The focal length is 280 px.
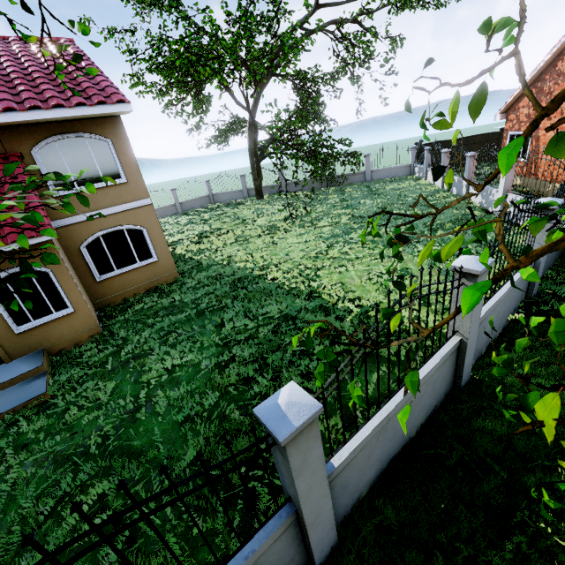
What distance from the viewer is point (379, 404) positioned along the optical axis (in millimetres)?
3670

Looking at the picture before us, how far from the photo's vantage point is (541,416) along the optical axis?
0.78m

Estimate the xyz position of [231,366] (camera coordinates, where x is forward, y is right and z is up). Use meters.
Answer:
(6.57, -1.18, -1.96)

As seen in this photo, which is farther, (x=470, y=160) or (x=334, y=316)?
(x=470, y=160)

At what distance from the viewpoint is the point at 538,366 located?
5281mm

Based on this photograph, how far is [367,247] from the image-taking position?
11.7 meters

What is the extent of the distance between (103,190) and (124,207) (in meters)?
0.82

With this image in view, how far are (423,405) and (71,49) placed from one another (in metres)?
16.0

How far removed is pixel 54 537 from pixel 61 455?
1.74 meters

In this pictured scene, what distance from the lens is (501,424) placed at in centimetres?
454

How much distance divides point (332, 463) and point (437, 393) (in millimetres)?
2576

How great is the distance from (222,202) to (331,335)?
23.6m

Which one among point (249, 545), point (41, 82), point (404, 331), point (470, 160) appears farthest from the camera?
point (470, 160)

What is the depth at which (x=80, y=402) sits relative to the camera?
20.5 feet

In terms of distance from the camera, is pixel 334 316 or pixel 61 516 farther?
pixel 334 316

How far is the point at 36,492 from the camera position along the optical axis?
457 cm

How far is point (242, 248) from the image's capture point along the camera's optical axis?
14320 mm

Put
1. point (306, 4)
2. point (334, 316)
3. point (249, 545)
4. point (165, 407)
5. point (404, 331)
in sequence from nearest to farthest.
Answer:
point (249, 545)
point (165, 407)
point (404, 331)
point (334, 316)
point (306, 4)

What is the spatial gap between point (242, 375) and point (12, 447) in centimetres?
464

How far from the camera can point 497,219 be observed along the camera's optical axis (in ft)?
3.36

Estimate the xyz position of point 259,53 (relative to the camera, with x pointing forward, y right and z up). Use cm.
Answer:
(1248, -103, 1012)

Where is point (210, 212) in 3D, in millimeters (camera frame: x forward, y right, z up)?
(25281, -6439, 6281)

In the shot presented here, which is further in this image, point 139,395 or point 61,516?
point 139,395
